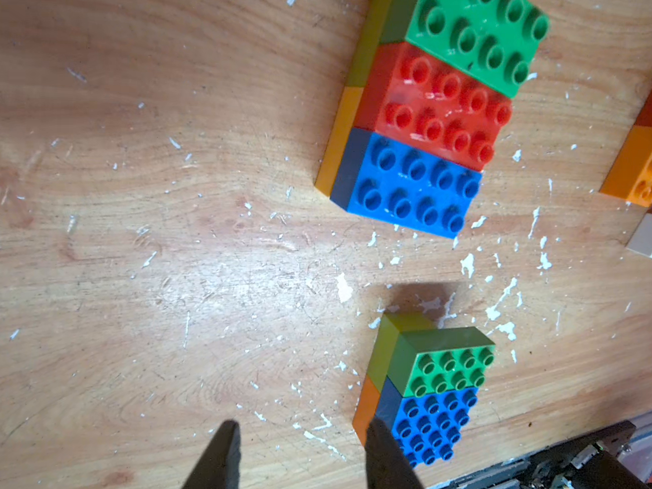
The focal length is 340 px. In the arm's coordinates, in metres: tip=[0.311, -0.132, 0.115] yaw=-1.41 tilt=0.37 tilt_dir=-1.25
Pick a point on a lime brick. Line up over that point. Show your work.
Lime brick: at (442, 359)
Where the gripper would land: (236, 276)
Error right in the image ≈ 0.113 m
Error up in the image ≈ -0.056 m
Image right, in the arm's axes = (cos(yaw), sin(yaw)) = (cos(-1.41), sin(-1.41)) = (0.160, -0.987)
Image up, in the arm's axes = (-sin(yaw), cos(yaw)) = (0.987, 0.160)
Move = error right × image right + error up × image up = 0.113 × (0.160, -0.987) + (-0.056) × (0.987, 0.160) = (-0.037, -0.120) m
Goal = tip + move = (0.311, -0.132) + (-0.037, -0.120) = (0.274, -0.252) m
Length of the move = √((-0.037)² + (-0.120)²) = 0.126 m
Lined up to begin with (within 0.02 m)? 0.126 ≥ 0.02, so no
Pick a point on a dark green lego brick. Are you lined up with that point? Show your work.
Dark green lego brick: at (458, 14)
Where the gripper would land: (236, 276)
Error right in the image ≈ 0.086 m
Error up in the image ≈ 0.109 m
Image right, in the arm's axes = (cos(yaw), sin(yaw)) = (cos(-1.41), sin(-1.41)) = (0.160, -0.987)
Image up, in the arm's axes = (-sin(yaw), cos(yaw)) = (0.987, 0.160)
Move = error right × image right + error up × image up = 0.086 × (0.160, -0.987) + 0.109 × (0.987, 0.160) = (0.121, -0.067) m
Goal = tip + move = (0.311, -0.132) + (0.121, -0.067) = (0.432, -0.199) m
Length of the move = √(0.121² + (-0.067)²) = 0.138 m
Lined up (within 0.02 m)? 0.138 ≥ 0.02, so no
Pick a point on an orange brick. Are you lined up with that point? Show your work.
Orange brick: at (642, 170)
Where the gripper would land: (236, 276)
Error right in the image ≈ 0.284 m
Error up in the image ≈ 0.035 m
Image right, in the arm's axes = (cos(yaw), sin(yaw)) = (cos(-1.41), sin(-1.41)) = (0.160, -0.987)
Image up, in the arm's axes = (-sin(yaw), cos(yaw)) = (0.987, 0.160)
Move = error right × image right + error up × image up = 0.284 × (0.160, -0.987) + 0.035 × (0.987, 0.160) = (0.080, -0.275) m
Goal = tip + move = (0.311, -0.132) + (0.080, -0.275) = (0.391, -0.407) m
Length of the move = √(0.080² + (-0.275)²) = 0.286 m
Lined up (within 0.02 m)? 0.286 ≥ 0.02, so no
